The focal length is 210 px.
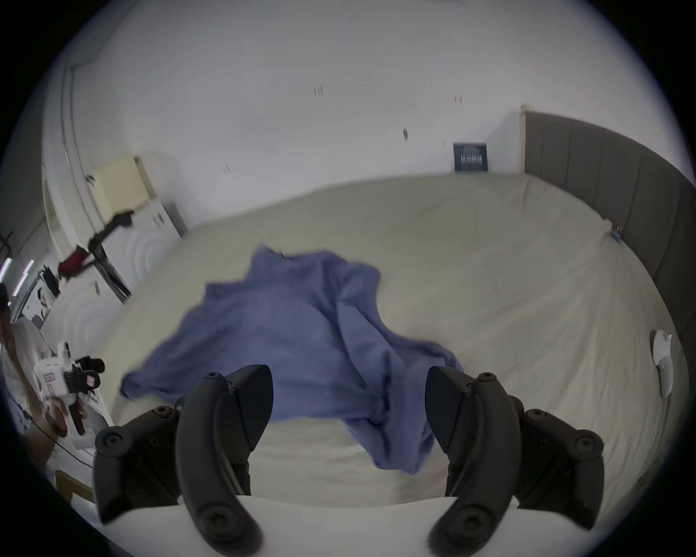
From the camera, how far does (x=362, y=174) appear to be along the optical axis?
91.3 cm

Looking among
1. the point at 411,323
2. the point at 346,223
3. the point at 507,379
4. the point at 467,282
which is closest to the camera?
the point at 507,379

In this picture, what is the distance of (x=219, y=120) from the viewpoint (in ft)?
2.428

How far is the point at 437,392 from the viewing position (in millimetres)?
94

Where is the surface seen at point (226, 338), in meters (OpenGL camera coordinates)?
(-0.225, -0.111, -0.326)

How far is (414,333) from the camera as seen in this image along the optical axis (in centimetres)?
26.5

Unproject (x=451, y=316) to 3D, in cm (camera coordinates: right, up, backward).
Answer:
(14.7, -5.4, -26.7)

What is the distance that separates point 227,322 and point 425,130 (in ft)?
3.338

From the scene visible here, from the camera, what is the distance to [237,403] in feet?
0.222

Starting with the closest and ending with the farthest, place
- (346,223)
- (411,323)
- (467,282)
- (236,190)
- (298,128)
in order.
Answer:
(411,323)
(467,282)
(346,223)
(298,128)
(236,190)

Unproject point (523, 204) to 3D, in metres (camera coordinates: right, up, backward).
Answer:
(0.493, 0.209, -0.415)

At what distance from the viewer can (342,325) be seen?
0.877ft

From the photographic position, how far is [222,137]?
0.809 metres

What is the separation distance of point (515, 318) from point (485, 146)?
930 millimetres

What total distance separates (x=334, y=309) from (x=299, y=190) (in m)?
0.904

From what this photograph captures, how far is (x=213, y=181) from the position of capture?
99.2cm

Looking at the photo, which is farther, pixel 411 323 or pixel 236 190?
pixel 236 190

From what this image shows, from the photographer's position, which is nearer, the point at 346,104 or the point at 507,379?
the point at 507,379

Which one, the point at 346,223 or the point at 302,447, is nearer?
the point at 302,447

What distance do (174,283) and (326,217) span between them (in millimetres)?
614

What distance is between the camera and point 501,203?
1.456 ft

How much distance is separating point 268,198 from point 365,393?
3.689ft

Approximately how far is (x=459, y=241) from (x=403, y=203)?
0.816ft
